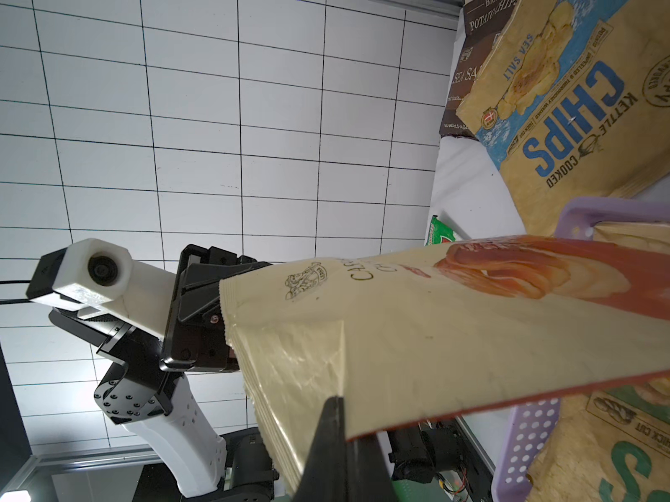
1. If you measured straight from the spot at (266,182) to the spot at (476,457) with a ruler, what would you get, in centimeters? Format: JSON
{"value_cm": 63.9}
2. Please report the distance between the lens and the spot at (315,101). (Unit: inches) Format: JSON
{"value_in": 24.1}
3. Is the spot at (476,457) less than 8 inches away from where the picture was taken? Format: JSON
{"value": false}
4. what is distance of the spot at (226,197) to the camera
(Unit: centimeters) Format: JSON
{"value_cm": 63.5}
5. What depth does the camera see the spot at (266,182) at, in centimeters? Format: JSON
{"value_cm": 64.2}
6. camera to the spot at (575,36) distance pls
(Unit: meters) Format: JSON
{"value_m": 0.309}
